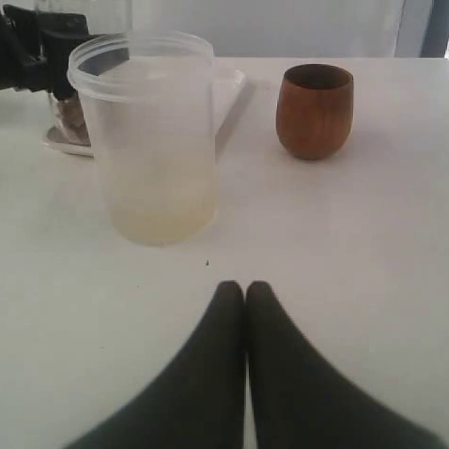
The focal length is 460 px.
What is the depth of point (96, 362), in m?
0.29
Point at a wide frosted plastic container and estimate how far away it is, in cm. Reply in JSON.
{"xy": [143, 84], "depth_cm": 28.0}
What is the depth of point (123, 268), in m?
0.35
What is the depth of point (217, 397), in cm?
6.7
